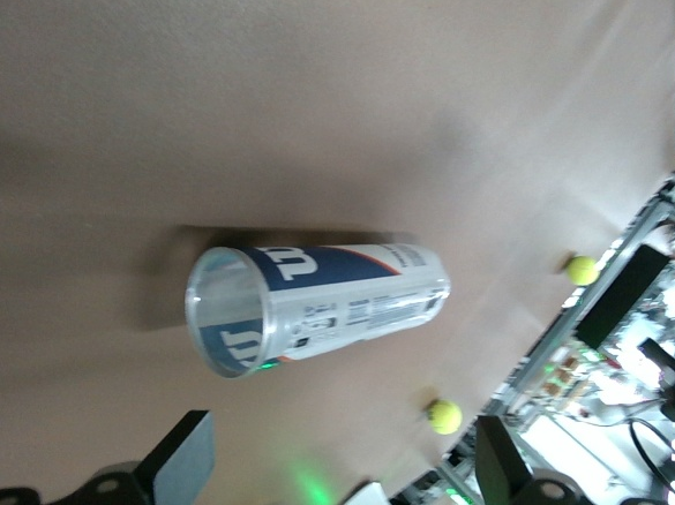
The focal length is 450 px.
* **gripper advance to level with the can near x=329, y=303 (cm):** 10.6
* **L/R of the can near x=329, y=303 w.r.t. gripper:** left
* **wrist image vertical delta from the gripper's centerline to the can near x=329, y=303 (cm; count down as positive):** -3.3
